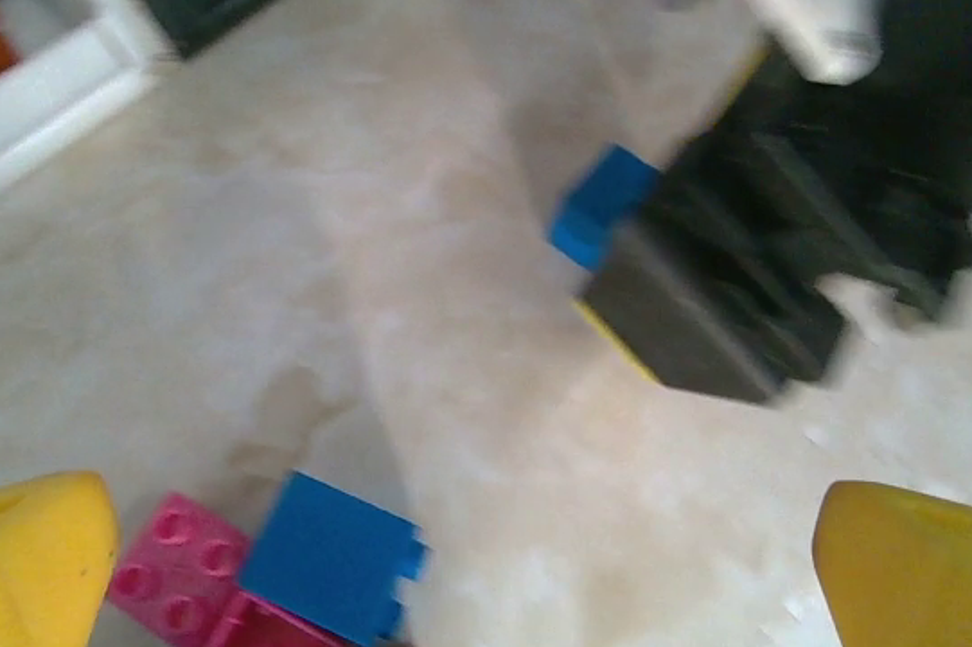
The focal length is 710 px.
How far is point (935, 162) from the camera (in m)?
0.144
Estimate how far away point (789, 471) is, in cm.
23.2
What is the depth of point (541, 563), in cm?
21.5
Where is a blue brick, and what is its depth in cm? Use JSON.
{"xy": [331, 556], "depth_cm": 18.4}
